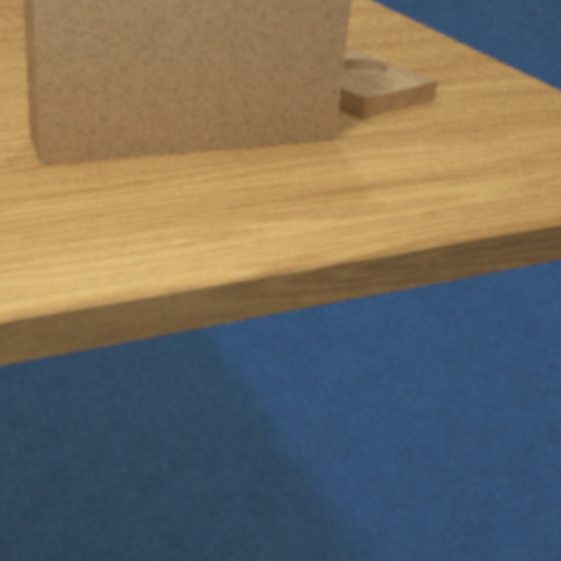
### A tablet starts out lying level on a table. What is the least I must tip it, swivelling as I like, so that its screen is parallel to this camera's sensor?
Roughly 59 degrees.

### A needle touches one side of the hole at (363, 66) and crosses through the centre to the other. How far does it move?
Roughly 0.04 metres.

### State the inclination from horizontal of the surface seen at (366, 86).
Roughly 1 degree.

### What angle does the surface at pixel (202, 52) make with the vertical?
Roughly 0 degrees.

